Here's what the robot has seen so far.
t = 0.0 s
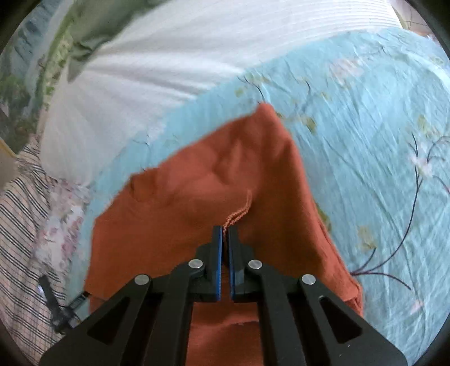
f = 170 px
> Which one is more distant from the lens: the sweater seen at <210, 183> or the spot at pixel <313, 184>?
The sweater seen at <210, 183> is farther.
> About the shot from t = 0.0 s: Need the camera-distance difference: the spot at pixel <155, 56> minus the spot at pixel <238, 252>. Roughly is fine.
7 inches behind.
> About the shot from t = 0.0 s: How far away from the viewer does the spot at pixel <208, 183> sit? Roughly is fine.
Looks like 8 inches.
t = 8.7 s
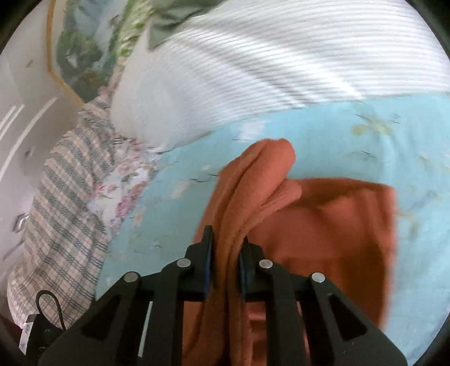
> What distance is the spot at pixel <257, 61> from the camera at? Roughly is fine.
It's roughly 10 inches from the lens.
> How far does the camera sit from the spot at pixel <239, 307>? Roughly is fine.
Roughly 3 inches.
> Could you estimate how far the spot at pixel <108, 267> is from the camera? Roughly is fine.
Around 20 inches.
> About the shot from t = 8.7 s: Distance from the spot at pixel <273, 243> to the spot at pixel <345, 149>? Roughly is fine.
Somewhere around 6 inches.
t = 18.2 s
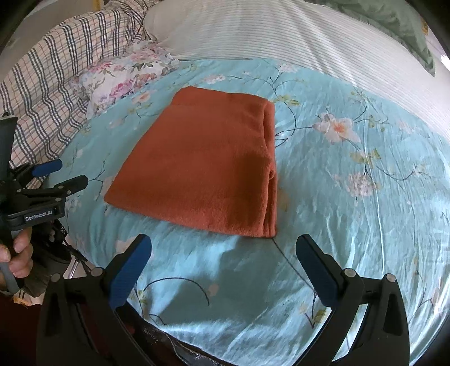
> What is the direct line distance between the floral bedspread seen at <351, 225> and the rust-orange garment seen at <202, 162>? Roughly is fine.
8 inches
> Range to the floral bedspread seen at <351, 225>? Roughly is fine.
6 inches.
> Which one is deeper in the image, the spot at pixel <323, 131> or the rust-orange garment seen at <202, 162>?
The spot at pixel <323, 131> lies farther out.
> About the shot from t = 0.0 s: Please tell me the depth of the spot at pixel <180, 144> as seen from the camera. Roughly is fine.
Approximately 11 inches.
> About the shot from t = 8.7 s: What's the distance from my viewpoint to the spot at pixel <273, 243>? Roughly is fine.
It's roughly 6 inches from the lens.
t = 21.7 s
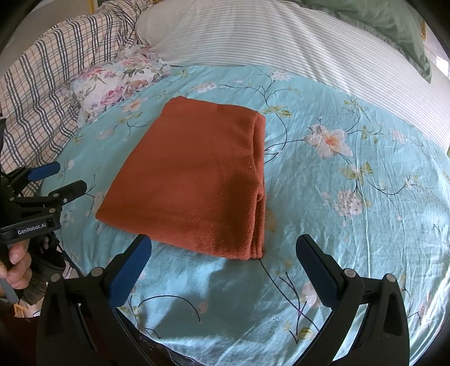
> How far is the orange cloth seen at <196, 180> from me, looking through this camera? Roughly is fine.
Close to 9 inches.
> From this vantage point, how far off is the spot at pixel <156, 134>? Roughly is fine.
About 12 inches from the camera.
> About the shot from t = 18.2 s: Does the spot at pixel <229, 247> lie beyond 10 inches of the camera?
no
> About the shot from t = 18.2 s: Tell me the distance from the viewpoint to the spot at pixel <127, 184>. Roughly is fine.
The camera is 9 inches from the spot at pixel <127, 184>.
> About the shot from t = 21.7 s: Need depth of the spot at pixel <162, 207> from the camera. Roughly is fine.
Close to 9 inches.
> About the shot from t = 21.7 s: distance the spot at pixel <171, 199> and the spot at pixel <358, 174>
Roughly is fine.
I get 12 inches.
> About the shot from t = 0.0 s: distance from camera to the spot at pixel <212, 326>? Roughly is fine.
4 inches, roughly.
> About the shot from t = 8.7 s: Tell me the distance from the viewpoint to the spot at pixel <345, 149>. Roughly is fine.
The depth is 7 inches.
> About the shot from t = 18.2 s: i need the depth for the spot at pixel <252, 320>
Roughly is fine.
About 5 inches.
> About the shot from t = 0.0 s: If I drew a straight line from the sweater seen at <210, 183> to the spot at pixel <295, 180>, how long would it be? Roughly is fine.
About 4 inches apart.
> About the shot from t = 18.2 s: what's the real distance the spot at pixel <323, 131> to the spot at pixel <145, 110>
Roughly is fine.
My estimate is 18 inches.
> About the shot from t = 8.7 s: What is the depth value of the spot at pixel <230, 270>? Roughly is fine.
I'd say 3 inches.
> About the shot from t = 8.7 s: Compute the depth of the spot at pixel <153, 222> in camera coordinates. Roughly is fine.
Around 18 inches.
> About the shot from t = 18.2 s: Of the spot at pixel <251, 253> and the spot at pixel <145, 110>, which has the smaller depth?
the spot at pixel <251, 253>
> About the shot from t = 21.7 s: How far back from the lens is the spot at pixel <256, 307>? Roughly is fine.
About 6 inches from the camera.
